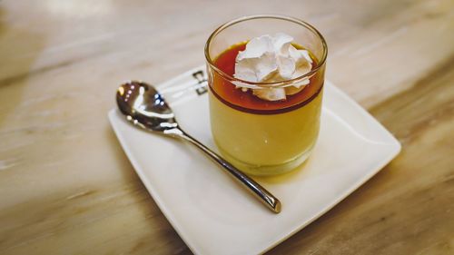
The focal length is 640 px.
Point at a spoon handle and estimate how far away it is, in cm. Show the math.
Location: (236, 174)
Endpoints: (177, 128), (280, 208)
Apparent span = sqrt((280 - 177)**2 + (208 - 128)**2) = 130 px
True span ~ 7.6 cm
Distance from the camera = focal length * true span / apparent span = 640 * 7.6 / 130 = 37.4 cm
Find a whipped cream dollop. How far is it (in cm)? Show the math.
Location: (272, 65)
Endpoints: (235, 66), (311, 64)
Apparent span = sqrt((311 - 235)**2 + (66 - 64)**2) = 76 px
True span ~ 4.3 cm
Distance from the camera = focal length * true span / apparent span = 640 * 4.3 / 76 = 36.2 cm
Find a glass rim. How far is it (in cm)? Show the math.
Location: (261, 83)
Endpoints: (204, 50), (327, 51)
Apparent span = sqrt((327 - 204)**2 + (51 - 50)**2) = 123 px
True span ~ 6.8 cm
Distance from the camera = focal length * true span / apparent span = 640 * 6.8 / 123 = 35.4 cm
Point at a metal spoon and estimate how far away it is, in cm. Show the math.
Location: (165, 122)
Endpoints: (118, 88), (280, 208)
Apparent span = sqrt((280 - 118)**2 + (208 - 88)**2) = 202 px
True span ~ 13.6 cm
Distance from the camera = focal length * true span / apparent span = 640 * 13.6 / 202 = 43.1 cm
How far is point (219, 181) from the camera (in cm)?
39.3
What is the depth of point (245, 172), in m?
0.40
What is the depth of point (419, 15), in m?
0.55
